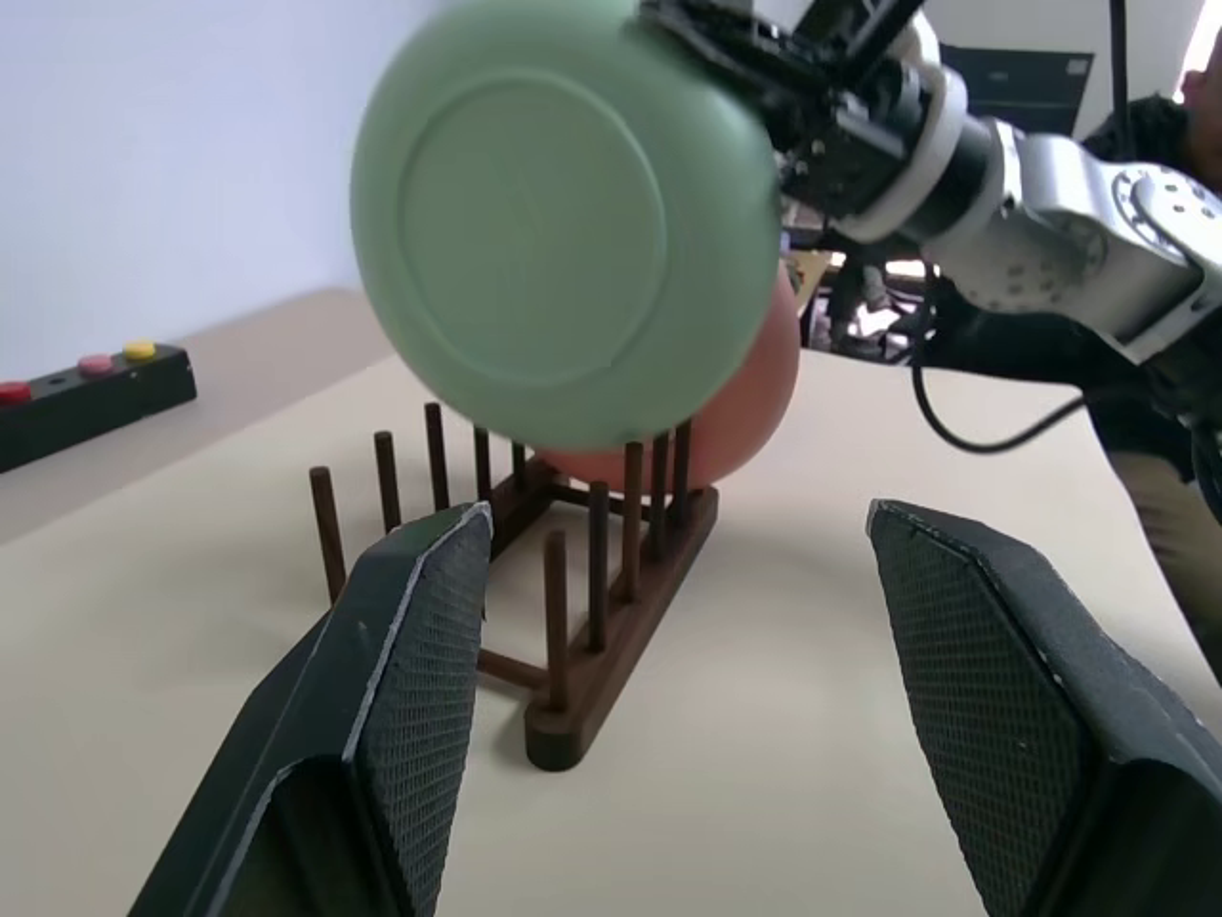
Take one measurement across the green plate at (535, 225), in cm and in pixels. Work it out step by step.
Real size ≈ 16.2 cm
Edges: (354, 225), (778, 225)
Size in the image = 778 - 354 = 424 px
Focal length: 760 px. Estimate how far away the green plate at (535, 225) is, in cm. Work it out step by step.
Depth = focal length * real size / size in the image = 760 * 16.2 / 424 = 29.0 cm
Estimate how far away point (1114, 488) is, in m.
0.501
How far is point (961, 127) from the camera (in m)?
0.273
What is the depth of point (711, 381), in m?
0.302
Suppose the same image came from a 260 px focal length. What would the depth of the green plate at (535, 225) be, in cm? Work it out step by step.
Depth = focal length * real size / size in the image = 260 * 16.2 / 424 = 9.9 cm
